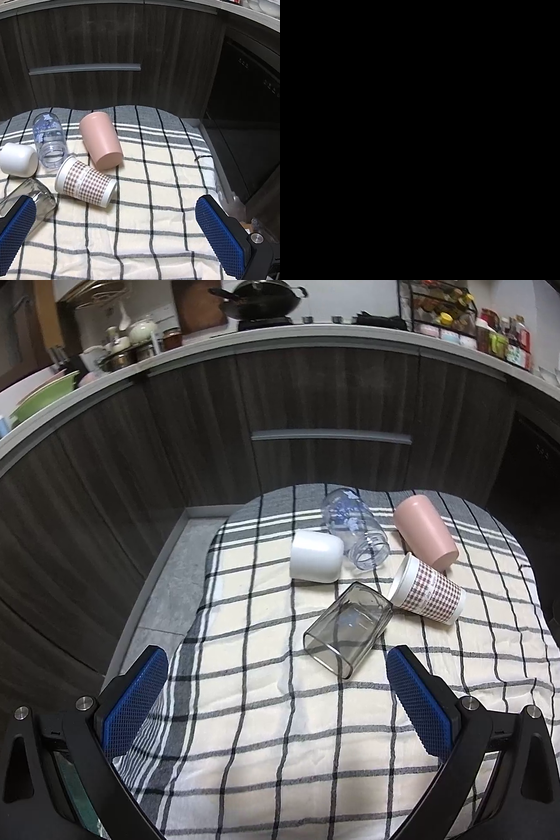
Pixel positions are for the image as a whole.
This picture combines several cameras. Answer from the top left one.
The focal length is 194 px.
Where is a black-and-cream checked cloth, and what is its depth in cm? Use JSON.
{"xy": [144, 240], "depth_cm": 28.9}
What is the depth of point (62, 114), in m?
0.535
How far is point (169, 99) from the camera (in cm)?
105.3
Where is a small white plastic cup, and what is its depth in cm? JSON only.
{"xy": [18, 159], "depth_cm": 34.2}
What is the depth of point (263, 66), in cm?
50.0
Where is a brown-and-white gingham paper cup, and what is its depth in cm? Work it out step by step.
Position in the image: (85, 182)
Edge pixels: (81, 200), (92, 167)
Size in pixels = sqrt((92 - 81)^2 + (200 - 167)^2) = 35 px
Physical size: about 6.0 cm
Distance = focal length * physical size / size in pixels = 194 * 6.0 / 35 = 33.3 cm
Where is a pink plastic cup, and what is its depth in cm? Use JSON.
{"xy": [102, 141], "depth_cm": 37.4}
